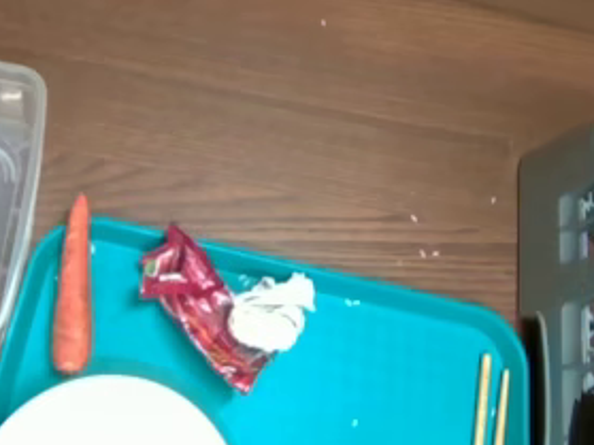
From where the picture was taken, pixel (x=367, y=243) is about 609 millimeters away.
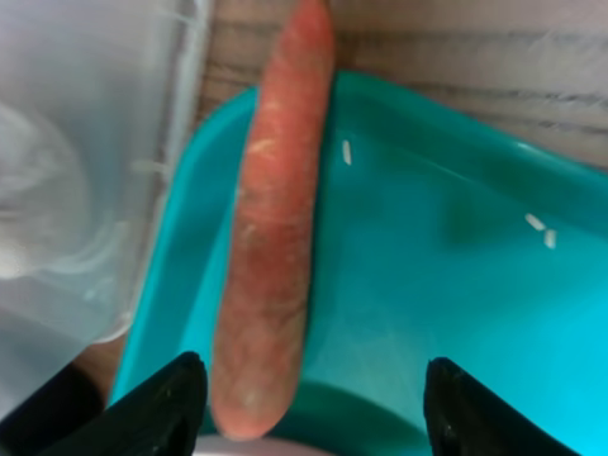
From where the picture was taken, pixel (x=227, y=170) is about 134 millimeters away.
